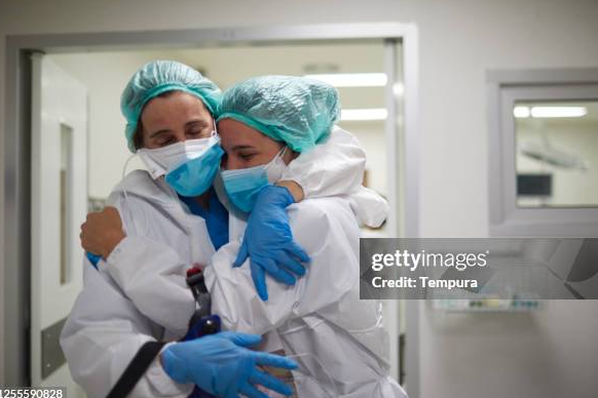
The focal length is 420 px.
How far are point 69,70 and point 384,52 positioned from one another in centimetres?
99

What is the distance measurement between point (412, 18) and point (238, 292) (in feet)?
3.15

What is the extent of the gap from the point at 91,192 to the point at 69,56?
0.43m

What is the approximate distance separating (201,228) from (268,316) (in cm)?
26

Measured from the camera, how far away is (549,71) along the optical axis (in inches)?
45.9

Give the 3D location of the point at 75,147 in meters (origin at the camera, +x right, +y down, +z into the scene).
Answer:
(-0.73, -0.17, 1.37)

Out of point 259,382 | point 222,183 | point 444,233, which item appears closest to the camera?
point 259,382

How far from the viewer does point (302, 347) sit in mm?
830

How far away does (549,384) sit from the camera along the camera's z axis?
1027mm

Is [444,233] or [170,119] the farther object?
[444,233]

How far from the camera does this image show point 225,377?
73 cm

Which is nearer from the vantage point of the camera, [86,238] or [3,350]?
[86,238]

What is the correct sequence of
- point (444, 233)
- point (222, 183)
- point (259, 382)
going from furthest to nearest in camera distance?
point (444, 233) > point (222, 183) > point (259, 382)

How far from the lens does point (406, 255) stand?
898 mm

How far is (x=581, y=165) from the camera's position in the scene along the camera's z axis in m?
1.57

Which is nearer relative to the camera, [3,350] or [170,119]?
[170,119]

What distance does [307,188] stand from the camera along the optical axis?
843 millimetres

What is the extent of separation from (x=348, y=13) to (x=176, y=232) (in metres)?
0.82

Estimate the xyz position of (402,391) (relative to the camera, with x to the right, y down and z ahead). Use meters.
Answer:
(0.23, 0.43, 0.92)

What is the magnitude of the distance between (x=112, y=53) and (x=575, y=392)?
1.59 m

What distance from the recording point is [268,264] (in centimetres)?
76

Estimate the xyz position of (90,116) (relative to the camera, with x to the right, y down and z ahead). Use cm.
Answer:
(-69, -27, 139)

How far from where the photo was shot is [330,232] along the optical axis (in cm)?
80
